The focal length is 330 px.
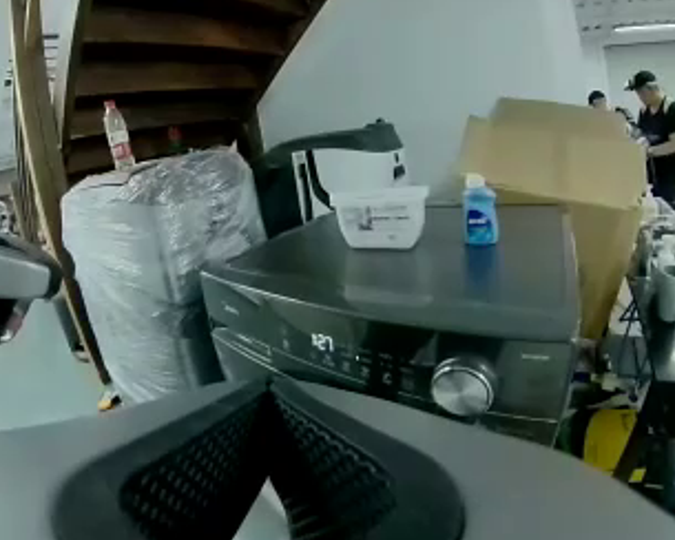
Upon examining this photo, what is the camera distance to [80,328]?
1.418 m

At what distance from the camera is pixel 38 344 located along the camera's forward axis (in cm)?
188.4

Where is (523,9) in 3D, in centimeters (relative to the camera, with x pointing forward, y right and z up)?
(120.7, 91.7, 114.6)

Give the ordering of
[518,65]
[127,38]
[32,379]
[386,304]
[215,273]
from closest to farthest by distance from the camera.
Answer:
[386,304] < [215,273] < [127,38] < [518,65] < [32,379]

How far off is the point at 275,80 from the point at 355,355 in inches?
80.18

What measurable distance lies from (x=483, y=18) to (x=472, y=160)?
89.9cm

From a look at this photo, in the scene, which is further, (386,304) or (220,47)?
(220,47)

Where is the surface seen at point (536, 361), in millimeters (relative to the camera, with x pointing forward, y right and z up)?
(308, 192, -90)

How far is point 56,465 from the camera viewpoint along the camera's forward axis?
45 millimetres

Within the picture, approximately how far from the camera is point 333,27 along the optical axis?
5.224ft

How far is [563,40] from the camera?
122.7cm

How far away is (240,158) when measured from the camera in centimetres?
107.6

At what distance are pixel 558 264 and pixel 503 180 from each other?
2.070ft

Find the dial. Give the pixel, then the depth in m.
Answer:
[461, 386], 0.335 m

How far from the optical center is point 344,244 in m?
0.652

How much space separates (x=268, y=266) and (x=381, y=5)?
163.5 centimetres

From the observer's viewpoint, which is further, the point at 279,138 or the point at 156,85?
the point at 279,138

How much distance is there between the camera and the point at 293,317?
1.522 feet
